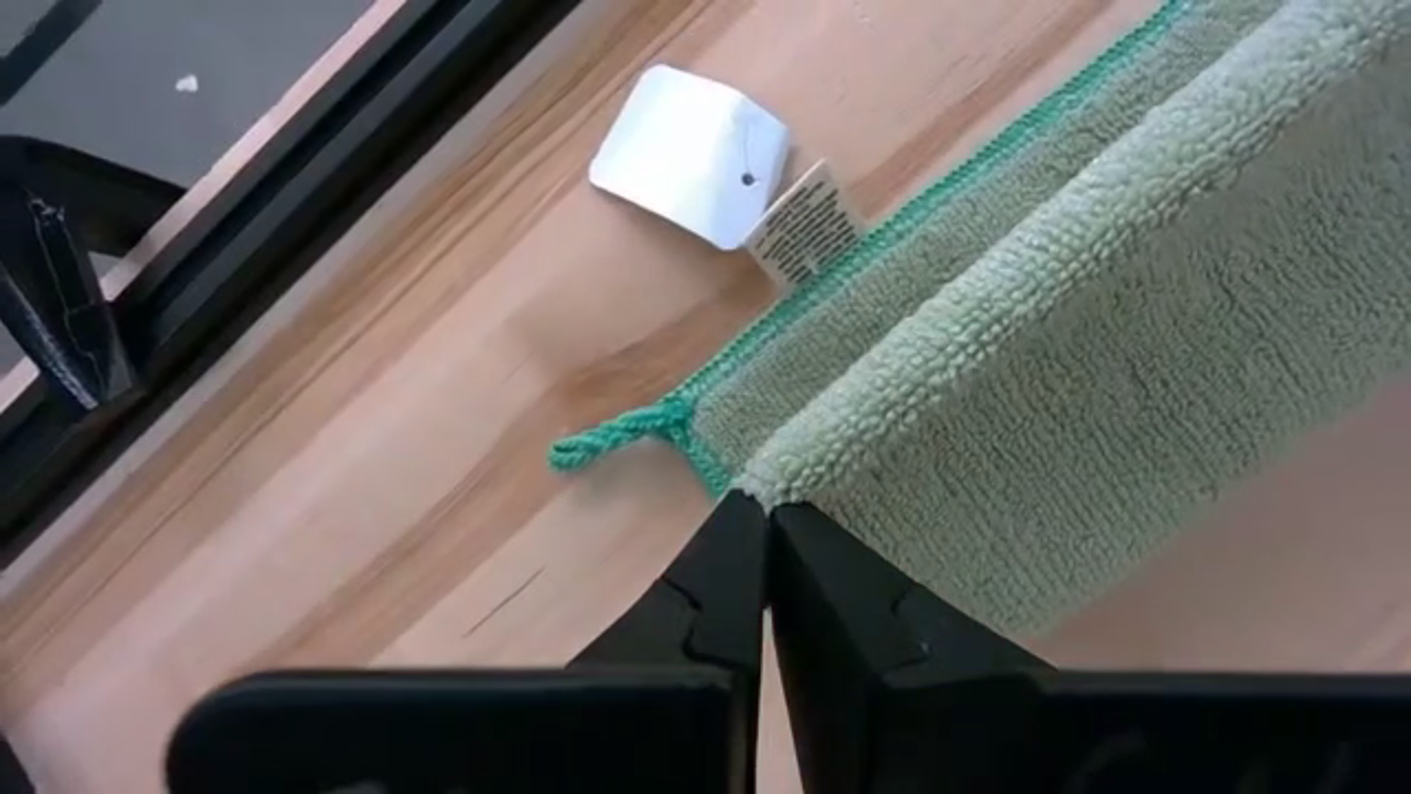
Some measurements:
What's the grasp width for the small white label seen at x=805, y=232, in millimeters?
24 mm

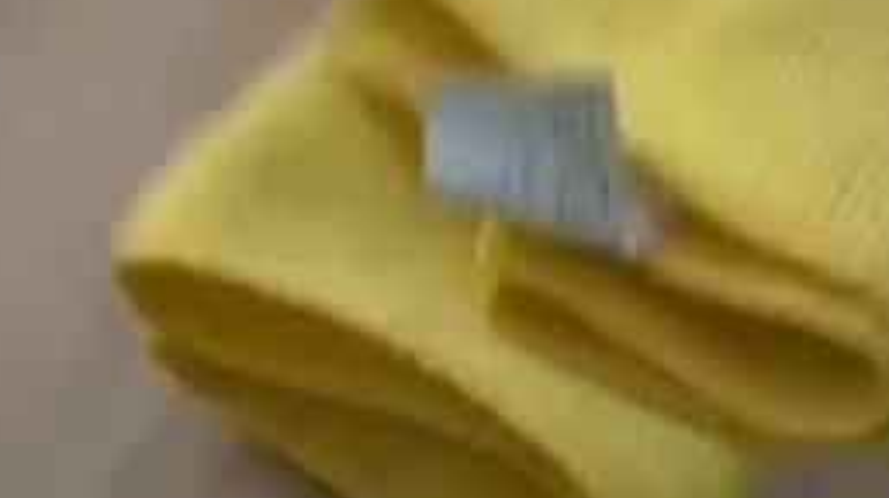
What's the grasp width for the small white tag seen at x=520, y=136, in millimeters?
20 mm

